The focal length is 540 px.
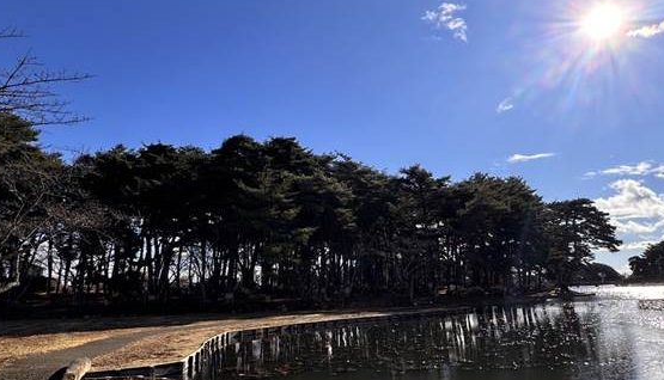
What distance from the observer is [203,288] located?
117ft

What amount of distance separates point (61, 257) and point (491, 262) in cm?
3731

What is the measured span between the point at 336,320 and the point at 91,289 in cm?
2525

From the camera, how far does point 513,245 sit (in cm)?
5229

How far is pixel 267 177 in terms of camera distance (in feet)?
112

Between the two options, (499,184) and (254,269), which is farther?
(499,184)

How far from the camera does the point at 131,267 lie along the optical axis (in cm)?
3768

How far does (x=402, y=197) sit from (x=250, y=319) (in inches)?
752

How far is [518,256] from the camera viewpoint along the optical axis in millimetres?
52155

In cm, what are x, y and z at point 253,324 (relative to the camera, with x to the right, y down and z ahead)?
(-372, 637, 2578)

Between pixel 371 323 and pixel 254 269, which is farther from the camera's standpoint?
pixel 254 269

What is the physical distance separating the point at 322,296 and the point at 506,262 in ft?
72.0

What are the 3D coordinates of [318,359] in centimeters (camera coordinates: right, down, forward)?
(-44, 581, 1871)

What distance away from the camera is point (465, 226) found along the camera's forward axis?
1791 inches

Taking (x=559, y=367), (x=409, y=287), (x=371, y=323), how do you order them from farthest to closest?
(x=409, y=287), (x=371, y=323), (x=559, y=367)

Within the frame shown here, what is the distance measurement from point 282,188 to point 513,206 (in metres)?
24.7

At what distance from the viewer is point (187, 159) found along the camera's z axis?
35391mm

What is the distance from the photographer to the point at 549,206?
60381mm

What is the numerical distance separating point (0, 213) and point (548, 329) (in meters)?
24.0

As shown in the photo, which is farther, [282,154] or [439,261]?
[439,261]

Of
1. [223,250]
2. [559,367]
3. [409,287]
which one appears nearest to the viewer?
[559,367]

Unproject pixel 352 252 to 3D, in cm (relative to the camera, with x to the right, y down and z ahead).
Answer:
(166, 510, 4406)

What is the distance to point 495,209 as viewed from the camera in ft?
145
